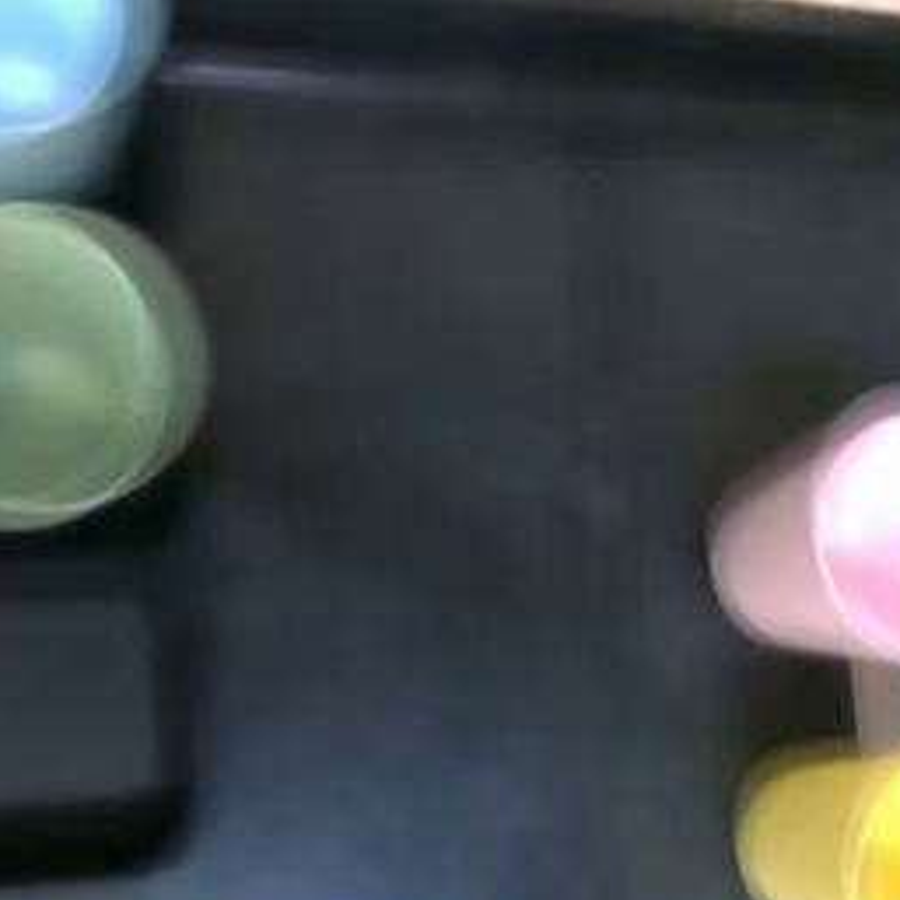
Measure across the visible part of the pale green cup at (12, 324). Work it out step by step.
True size: about 8.2 cm
Opposite edges: (12, 204), (12, 530)
Size in the image = 530 - 204 = 326 px
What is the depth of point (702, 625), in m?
0.412
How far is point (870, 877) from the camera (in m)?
0.331
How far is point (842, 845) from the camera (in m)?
0.329
